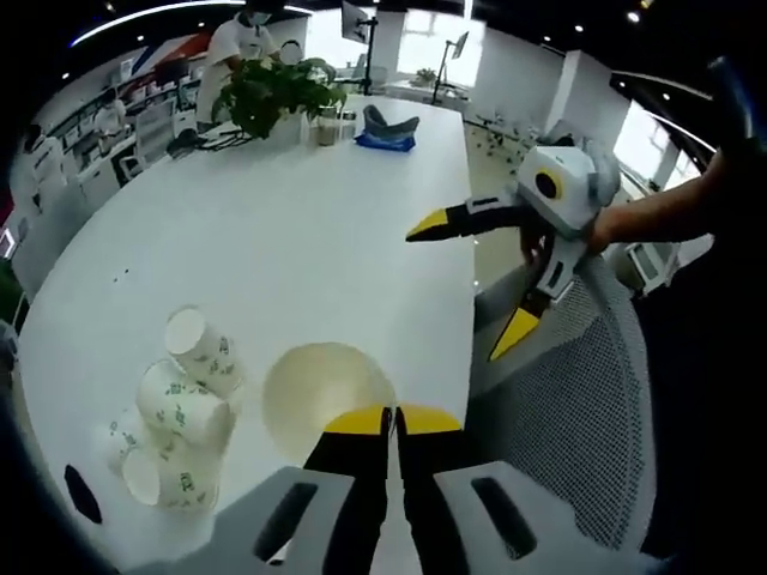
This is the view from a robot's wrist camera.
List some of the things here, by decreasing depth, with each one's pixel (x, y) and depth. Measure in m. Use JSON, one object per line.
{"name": "gray mesh chair", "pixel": [379, 74], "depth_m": 3.111}
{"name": "green potted plant", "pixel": [427, 77], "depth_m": 2.980}
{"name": "black cable", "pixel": [237, 138], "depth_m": 0.701}
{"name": "glass jar", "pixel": [349, 119], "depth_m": 0.666}
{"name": "blue packet", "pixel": [405, 144], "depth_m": 0.663}
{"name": "glass jar", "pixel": [327, 132], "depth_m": 0.644}
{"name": "green potted plant", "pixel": [259, 95], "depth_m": 0.435}
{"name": "white paper cup", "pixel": [206, 355], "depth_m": 0.175}

